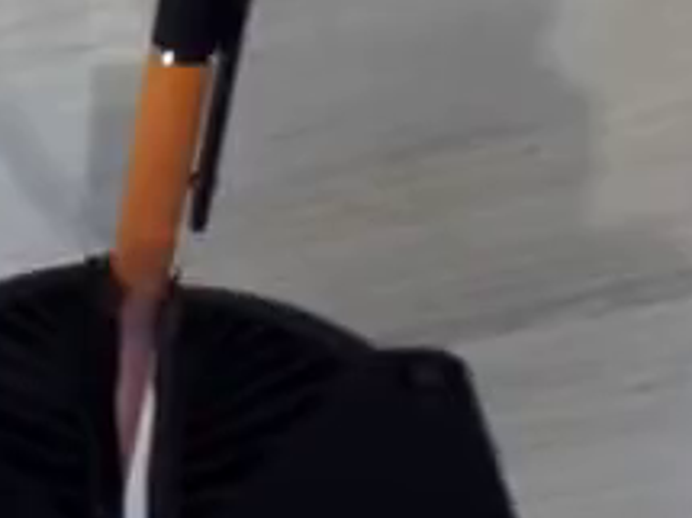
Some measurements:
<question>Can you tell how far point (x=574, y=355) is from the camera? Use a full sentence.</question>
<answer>The depth of point (x=574, y=355) is 12 in.</answer>
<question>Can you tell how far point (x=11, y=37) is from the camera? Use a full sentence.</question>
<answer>From where the picture was taken, point (x=11, y=37) is about 10 in away.</answer>
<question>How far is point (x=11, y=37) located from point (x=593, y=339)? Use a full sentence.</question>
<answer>As the crow flies, point (x=11, y=37) to point (x=593, y=339) is 6 in.</answer>
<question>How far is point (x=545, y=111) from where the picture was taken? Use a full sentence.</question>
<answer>Seen from the camera, point (x=545, y=111) lies at a depth of 11 in.</answer>
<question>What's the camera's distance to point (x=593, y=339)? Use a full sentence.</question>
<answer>Along the camera's viewing axis, point (x=593, y=339) is 12 in out.</answer>
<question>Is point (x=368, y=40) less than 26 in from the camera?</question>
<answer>yes</answer>
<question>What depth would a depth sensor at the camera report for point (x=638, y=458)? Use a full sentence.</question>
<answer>From the lens, point (x=638, y=458) is about 12 in away.</answer>
